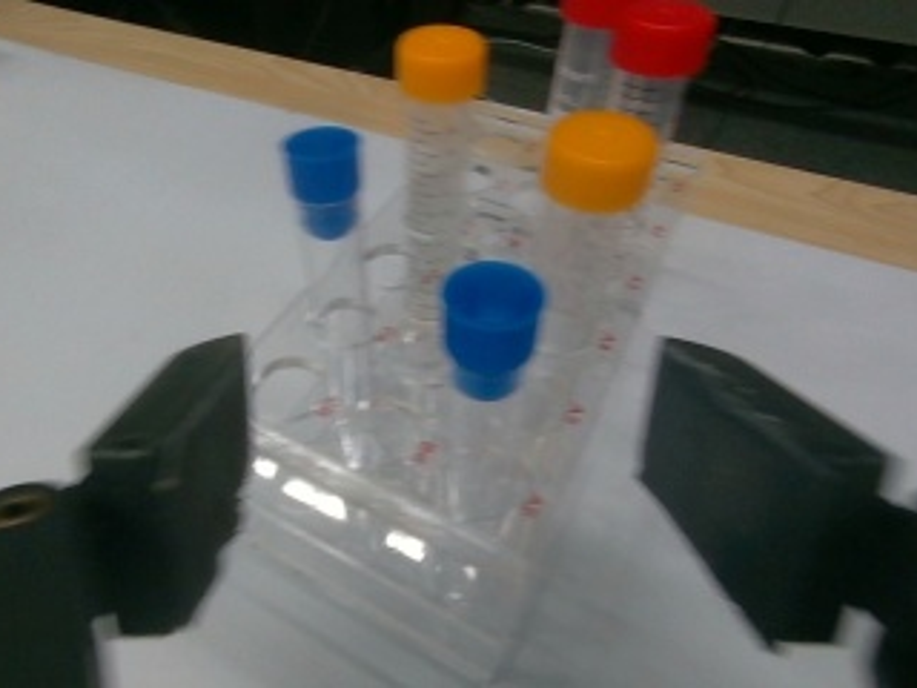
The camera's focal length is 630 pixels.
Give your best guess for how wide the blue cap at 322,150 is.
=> Roughly 1.4 centimetres.
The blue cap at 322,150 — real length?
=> Roughly 2.2 centimetres.
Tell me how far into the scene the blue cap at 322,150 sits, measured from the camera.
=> Roughly 12.4 centimetres.
